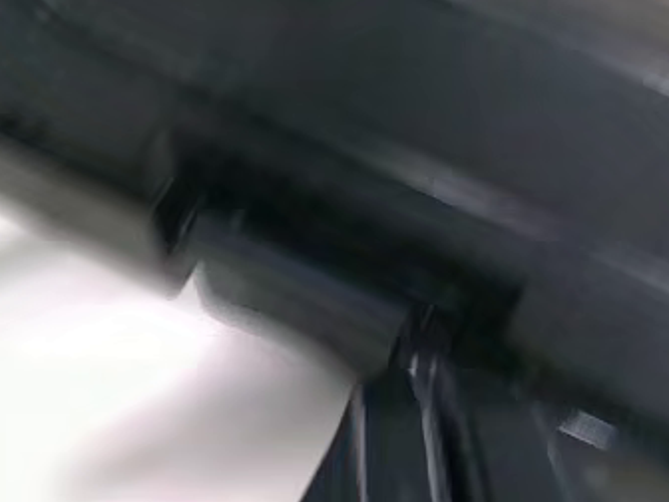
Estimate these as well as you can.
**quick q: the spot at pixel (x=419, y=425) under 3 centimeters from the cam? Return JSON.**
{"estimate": false}

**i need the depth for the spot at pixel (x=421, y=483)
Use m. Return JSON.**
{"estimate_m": 0.064}

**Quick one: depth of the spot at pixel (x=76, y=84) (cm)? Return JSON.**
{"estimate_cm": 9.8}

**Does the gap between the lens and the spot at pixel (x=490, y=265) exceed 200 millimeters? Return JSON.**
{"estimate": false}

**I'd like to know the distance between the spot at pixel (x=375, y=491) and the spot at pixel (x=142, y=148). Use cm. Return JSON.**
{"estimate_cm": 5.3}

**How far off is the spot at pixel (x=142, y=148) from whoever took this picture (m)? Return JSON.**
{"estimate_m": 0.096}

